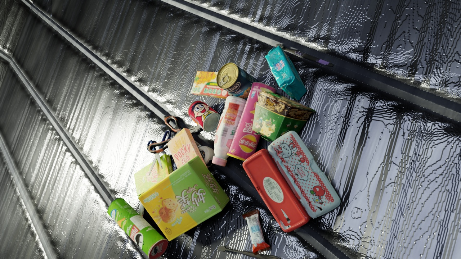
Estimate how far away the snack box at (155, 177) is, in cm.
110.2
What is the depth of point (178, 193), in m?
0.889
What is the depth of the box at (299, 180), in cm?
76.8
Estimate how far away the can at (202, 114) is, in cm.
100.7
